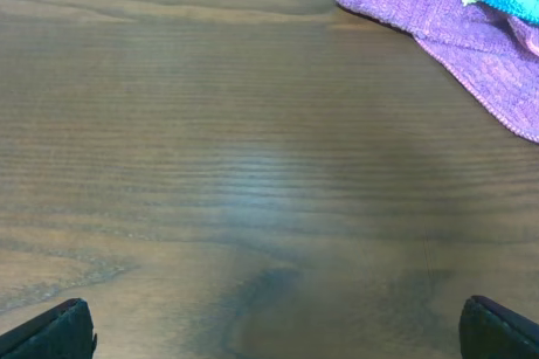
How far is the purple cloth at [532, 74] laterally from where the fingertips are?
It comes to 17.6 centimeters right.

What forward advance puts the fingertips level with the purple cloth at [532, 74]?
19.2 centimeters or so.

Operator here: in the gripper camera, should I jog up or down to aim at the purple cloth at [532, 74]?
It's up.

